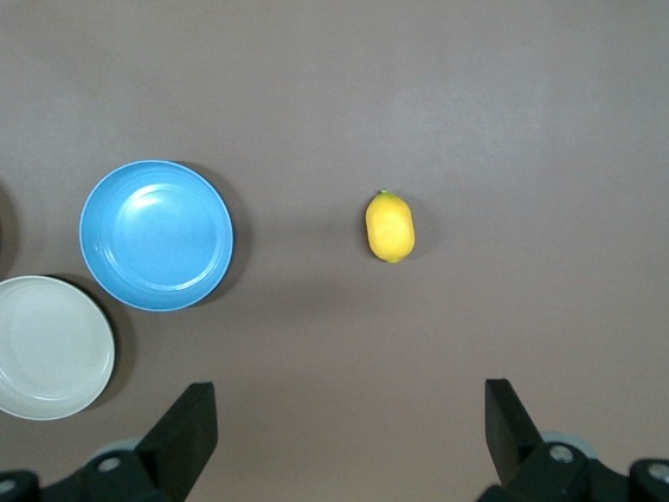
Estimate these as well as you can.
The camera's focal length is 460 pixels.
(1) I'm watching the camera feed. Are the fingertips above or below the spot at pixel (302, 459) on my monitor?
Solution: above
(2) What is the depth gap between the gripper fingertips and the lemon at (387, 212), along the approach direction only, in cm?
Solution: 40 centimeters
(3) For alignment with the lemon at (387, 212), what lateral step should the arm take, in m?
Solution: right: 0.02 meters
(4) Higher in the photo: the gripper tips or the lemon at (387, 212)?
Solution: the lemon at (387, 212)
